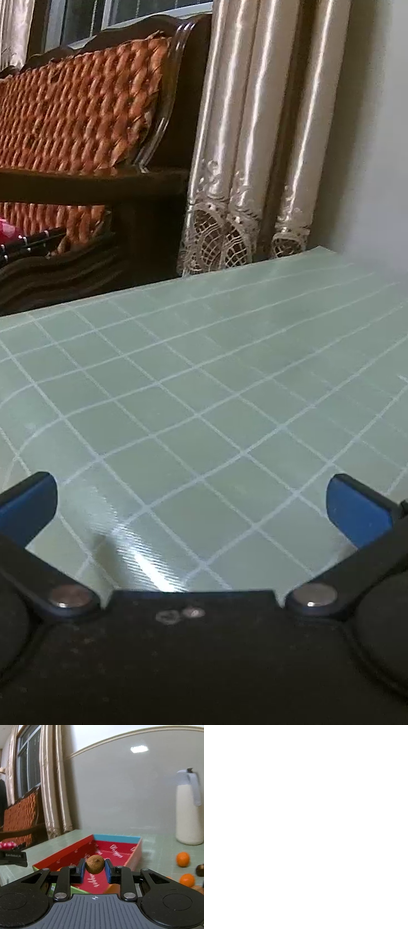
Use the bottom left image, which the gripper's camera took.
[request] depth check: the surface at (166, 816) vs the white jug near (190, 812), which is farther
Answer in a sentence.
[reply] Between the surface at (166, 816) and the white jug near (190, 812), the one lying at greater depth is the surface at (166, 816).
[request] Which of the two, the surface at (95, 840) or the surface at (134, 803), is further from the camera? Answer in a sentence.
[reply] Ranking the surface at (95, 840) and the surface at (134, 803) by depth, the farther comes out as the surface at (134, 803).
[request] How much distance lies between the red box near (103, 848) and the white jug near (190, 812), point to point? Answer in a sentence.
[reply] The straight-line distance between the red box near (103, 848) and the white jug near (190, 812) is 32.1 cm.
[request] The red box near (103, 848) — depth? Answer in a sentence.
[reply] The red box near (103, 848) is at a depth of 38.0 cm.
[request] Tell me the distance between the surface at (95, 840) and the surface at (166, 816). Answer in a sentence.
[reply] The surface at (166, 816) lies at a distance from the surface at (95, 840) of about 35.3 cm.
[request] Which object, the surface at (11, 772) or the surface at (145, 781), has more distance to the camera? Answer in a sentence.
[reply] Of the two, the surface at (11, 772) and the surface at (145, 781), the farther is the surface at (11, 772).
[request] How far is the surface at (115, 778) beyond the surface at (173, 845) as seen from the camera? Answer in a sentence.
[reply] Depth-wise, the surface at (115, 778) exceeds the surface at (173, 845) by 23.0 cm.
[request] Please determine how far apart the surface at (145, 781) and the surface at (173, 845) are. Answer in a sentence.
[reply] The distance from the surface at (145, 781) to the surface at (173, 845) is 32.1 cm.
